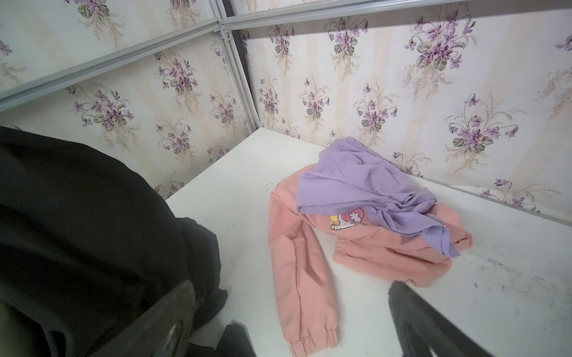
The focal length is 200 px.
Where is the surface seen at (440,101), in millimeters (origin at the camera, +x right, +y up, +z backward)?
(352, 166, -471)

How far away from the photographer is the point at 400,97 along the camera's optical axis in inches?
20.53

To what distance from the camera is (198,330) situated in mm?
399

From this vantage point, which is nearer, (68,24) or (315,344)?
(315,344)

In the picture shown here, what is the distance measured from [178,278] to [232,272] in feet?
0.725

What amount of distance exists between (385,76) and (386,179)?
255 mm

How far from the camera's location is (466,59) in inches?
15.96

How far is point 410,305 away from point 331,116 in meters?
0.660

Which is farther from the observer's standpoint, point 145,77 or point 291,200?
point 145,77

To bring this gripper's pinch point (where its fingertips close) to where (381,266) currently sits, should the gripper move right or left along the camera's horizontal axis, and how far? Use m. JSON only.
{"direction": "right", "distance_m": 0.178}

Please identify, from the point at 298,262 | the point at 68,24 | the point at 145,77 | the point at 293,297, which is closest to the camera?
the point at 293,297

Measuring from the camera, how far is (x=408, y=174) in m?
0.566

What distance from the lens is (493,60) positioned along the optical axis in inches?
15.05

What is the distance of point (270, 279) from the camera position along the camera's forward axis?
1.444 feet

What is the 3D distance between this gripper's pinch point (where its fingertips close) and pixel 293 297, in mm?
323

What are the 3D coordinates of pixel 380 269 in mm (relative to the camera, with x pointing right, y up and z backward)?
(175, -167, -386)

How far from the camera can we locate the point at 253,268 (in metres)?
0.465

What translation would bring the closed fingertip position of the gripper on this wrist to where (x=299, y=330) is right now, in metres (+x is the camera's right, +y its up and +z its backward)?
(0.018, -0.197, -0.251)

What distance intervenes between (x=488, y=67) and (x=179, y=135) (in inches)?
33.89

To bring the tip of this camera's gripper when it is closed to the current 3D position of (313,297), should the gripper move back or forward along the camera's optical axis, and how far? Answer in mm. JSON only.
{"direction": "forward", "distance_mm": 266}

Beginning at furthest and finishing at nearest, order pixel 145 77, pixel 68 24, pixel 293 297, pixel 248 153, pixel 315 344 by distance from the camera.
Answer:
1. pixel 248 153
2. pixel 145 77
3. pixel 68 24
4. pixel 293 297
5. pixel 315 344

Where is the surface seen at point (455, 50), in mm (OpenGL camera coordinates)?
(338, 242, -410)

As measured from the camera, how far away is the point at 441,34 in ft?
1.344

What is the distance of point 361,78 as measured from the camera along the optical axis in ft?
1.840

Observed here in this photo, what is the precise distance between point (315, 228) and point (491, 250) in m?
0.352

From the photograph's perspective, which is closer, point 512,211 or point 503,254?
point 503,254

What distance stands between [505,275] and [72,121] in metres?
1.013
